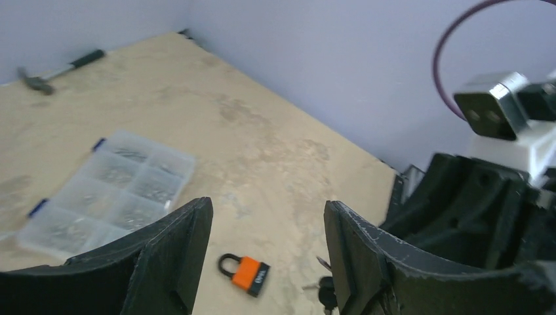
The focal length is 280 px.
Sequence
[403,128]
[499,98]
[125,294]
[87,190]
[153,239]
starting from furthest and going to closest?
[403,128] → [87,190] → [499,98] → [153,239] → [125,294]

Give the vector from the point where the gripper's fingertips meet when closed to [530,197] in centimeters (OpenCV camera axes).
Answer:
(15.1, -0.3, 1.3)

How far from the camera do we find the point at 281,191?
0.539m

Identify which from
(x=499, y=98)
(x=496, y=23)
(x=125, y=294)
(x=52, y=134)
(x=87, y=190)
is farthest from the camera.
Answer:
(x=496, y=23)

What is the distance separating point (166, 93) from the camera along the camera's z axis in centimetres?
59.8

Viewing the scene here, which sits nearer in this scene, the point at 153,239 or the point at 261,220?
the point at 153,239

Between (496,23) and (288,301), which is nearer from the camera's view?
(288,301)

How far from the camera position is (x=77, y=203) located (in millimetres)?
354

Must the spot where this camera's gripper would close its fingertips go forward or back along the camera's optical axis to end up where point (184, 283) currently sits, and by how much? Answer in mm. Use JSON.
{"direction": "back", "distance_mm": 42}

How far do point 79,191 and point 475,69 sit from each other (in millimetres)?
717

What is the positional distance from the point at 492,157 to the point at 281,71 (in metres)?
0.628

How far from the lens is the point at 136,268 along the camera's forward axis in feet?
0.231

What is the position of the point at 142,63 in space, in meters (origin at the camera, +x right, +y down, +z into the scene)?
(-0.315, -0.216, 0.630)

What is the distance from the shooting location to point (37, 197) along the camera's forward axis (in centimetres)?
37.8

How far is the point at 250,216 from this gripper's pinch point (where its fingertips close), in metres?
0.343

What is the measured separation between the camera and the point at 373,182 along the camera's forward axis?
65.7 cm

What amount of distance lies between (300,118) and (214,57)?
286 mm

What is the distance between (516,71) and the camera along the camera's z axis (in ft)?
1.738

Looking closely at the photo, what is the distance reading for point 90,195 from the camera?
14.49 inches

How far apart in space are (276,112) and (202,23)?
13.81 inches

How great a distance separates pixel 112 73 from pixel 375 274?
664 millimetres

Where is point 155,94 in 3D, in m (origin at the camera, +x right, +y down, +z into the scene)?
(-0.265, -0.135, 0.583)

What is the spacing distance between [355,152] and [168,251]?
2.146 feet

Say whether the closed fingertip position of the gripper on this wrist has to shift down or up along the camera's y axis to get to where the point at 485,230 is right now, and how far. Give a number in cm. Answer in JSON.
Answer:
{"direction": "down", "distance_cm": 1.9}

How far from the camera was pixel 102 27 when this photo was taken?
0.579 metres

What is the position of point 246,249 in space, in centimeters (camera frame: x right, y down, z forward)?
(-5.5, 14.0, 44.0)

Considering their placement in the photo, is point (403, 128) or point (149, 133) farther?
point (403, 128)
